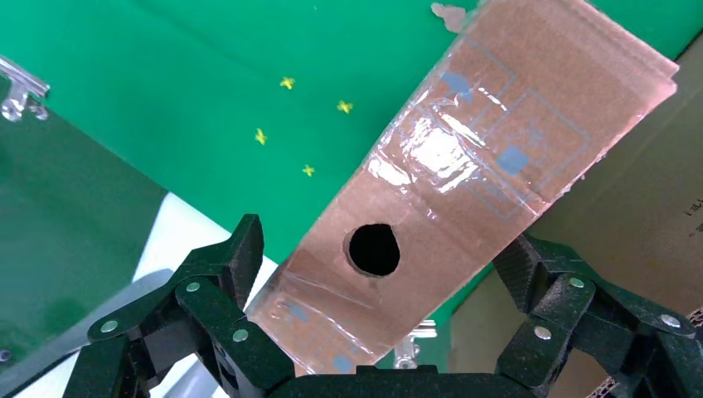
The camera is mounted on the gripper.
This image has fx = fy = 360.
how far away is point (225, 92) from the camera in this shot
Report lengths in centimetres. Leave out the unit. 36.2
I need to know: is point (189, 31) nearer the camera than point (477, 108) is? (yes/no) No.
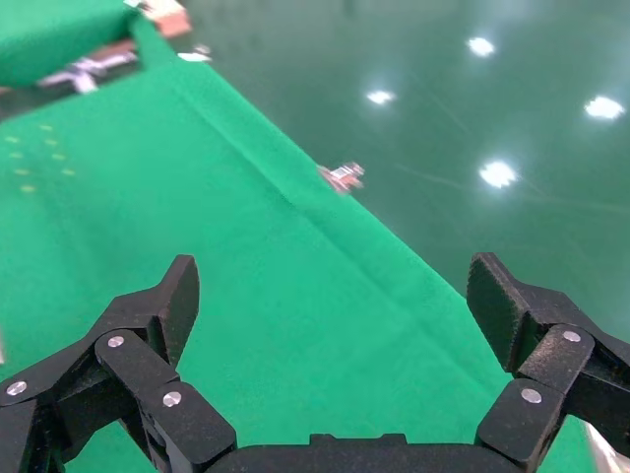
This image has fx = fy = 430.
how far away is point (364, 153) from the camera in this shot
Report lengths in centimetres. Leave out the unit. 74.9
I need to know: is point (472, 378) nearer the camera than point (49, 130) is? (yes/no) Yes.
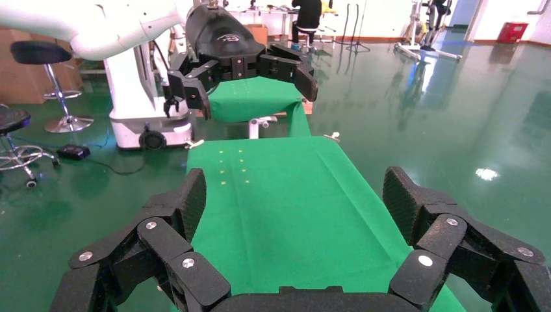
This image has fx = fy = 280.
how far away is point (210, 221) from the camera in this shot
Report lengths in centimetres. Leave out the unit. 74.7
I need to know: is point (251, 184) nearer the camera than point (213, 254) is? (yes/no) No.
